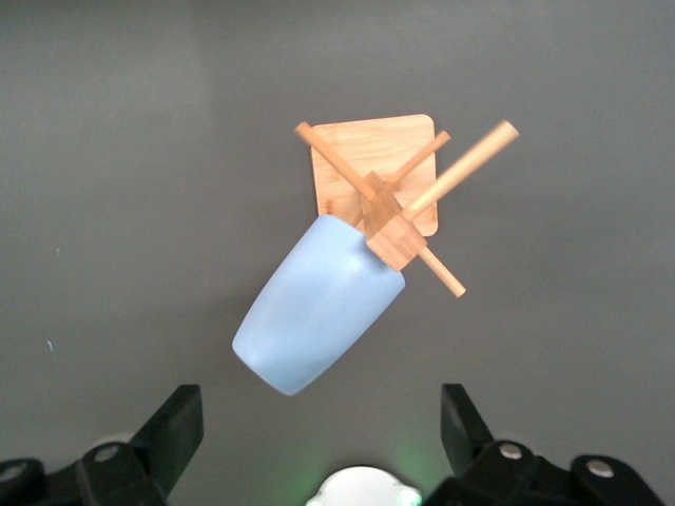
Query: How far back from the lens is the cup @ (316,305)? Use a full sentence.
Result: The distance between the lens and the cup @ (316,305) is 0.244 metres.
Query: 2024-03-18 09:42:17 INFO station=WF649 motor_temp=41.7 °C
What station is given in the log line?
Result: The station is WF649.
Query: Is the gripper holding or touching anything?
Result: No, the gripper is open and isn't holding or touching anything.
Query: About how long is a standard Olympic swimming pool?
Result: A standard Olympic swimming pool is 50 metres long.
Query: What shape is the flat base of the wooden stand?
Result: Square with rounded corners
Query: I'd like to know the distance between the rack @ (394,238) and the cup @ (316,305). Use a full sentence.
Result: The Euclidean distance from the rack @ (394,238) to the cup @ (316,305) measures 0.061 metres.
Query: At what distance from the camera does pixel (578,179) appear? Use a full sentence.
Result: The range from the camera to pixel (578,179) is 0.556 metres.
Query: Pixel (658,407) vs the rack @ (394,238): is the first one nearer the camera?
Result: Nope.
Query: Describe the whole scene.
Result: A wooden stand with several pegs and a flat base is on a plain grey surface, with a light blue cup at one side of it. Two black gripper fingers and a white rounded part with a green glow show along the bottom edge.
